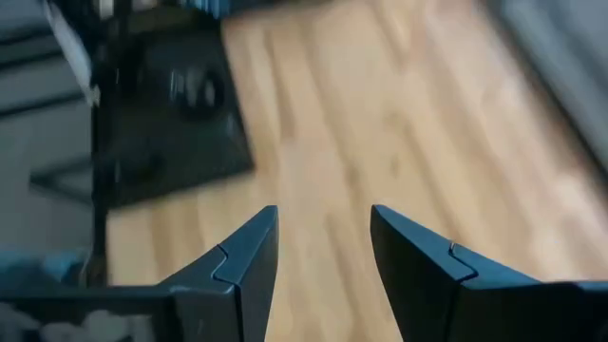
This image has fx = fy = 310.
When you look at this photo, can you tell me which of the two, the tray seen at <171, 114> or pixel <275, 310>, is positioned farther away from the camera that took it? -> tray seen at <171, 114>
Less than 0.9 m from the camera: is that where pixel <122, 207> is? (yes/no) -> yes
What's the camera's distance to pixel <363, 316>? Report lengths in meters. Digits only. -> 0.408
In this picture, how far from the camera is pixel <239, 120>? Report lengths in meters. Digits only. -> 0.518
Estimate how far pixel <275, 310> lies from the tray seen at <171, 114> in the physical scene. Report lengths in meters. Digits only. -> 0.358
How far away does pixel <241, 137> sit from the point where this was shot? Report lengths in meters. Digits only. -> 0.507
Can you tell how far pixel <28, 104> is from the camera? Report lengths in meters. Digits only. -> 0.555
